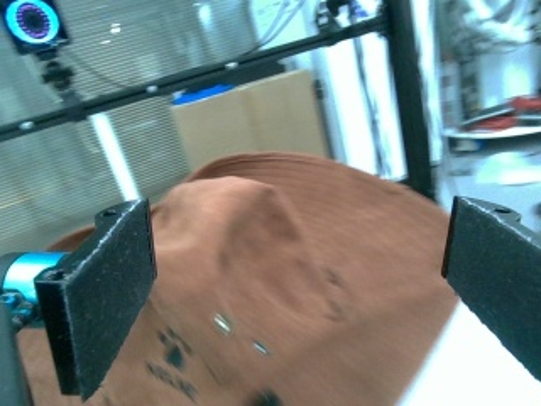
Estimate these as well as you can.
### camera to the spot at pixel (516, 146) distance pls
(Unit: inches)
I'd say 104.1 inches.

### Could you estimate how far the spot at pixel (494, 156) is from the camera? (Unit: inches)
Estimated at 101.7 inches.

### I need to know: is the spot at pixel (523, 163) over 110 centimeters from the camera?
yes

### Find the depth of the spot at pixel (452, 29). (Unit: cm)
Maybe 259.2 centimeters.

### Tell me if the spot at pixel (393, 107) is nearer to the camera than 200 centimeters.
yes

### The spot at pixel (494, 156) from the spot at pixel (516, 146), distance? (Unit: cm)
21.5 centimeters or so.

